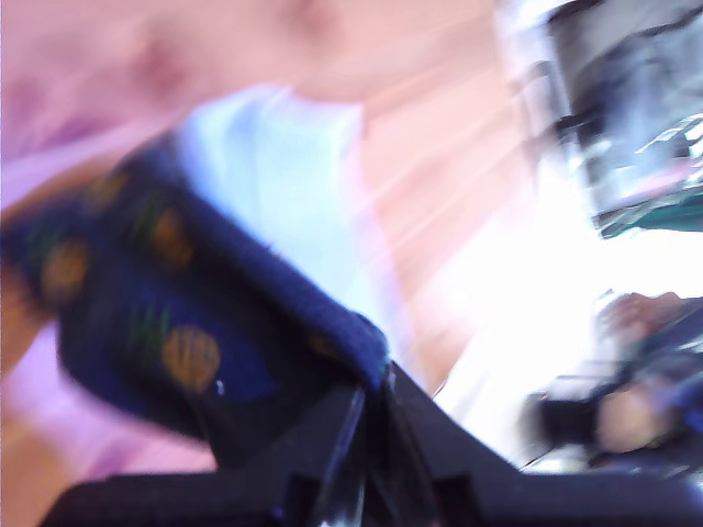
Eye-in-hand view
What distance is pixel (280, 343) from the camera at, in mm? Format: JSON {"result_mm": 123}
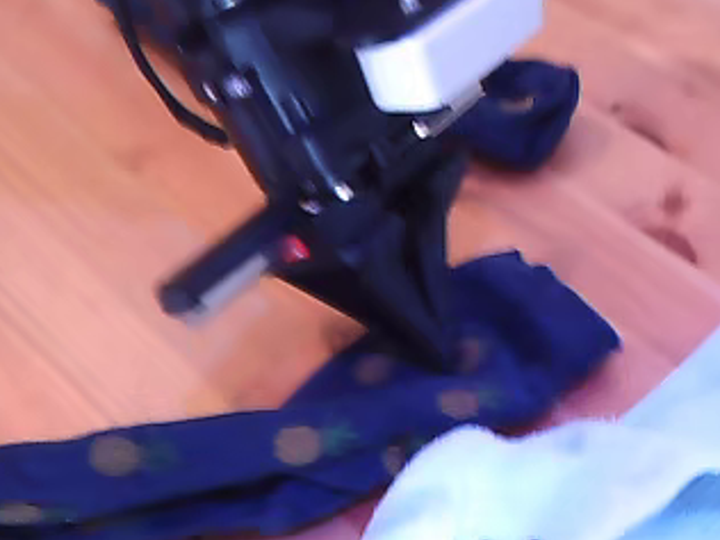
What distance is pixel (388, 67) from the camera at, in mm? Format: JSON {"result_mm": 302}
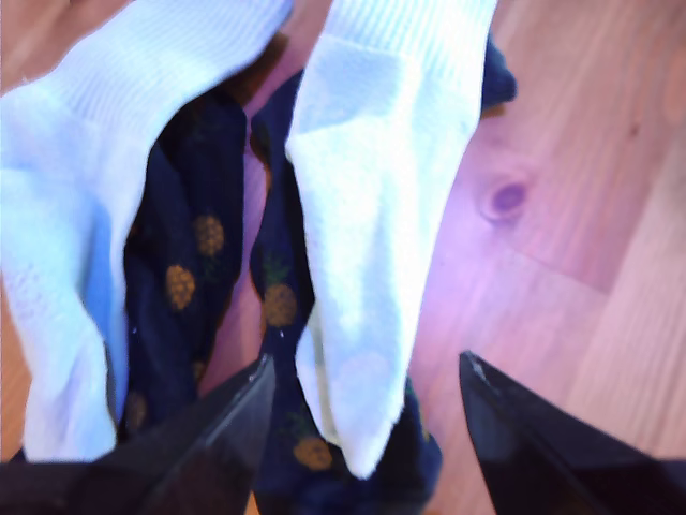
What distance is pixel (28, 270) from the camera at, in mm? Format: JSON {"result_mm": 153}
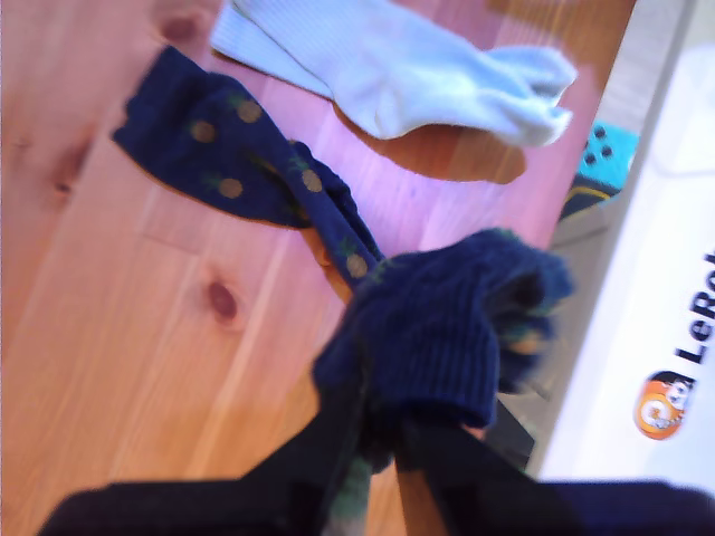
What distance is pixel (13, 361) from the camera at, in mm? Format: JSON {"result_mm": 338}
